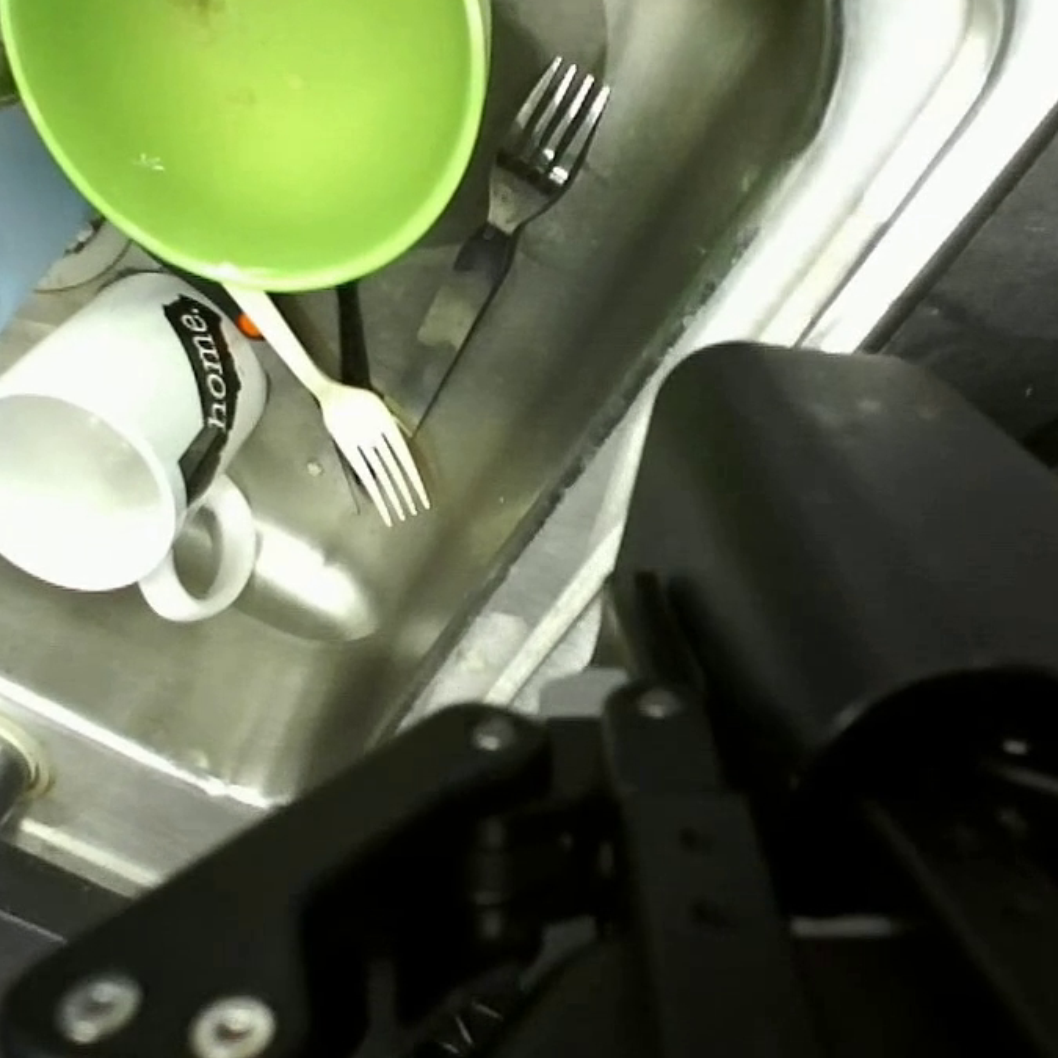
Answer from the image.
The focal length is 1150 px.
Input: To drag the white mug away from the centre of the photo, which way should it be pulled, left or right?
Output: left
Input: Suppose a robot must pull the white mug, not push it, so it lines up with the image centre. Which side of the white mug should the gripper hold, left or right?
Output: right
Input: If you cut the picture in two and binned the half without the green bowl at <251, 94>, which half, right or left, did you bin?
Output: right
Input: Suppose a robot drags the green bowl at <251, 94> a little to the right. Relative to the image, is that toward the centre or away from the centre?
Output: toward the centre
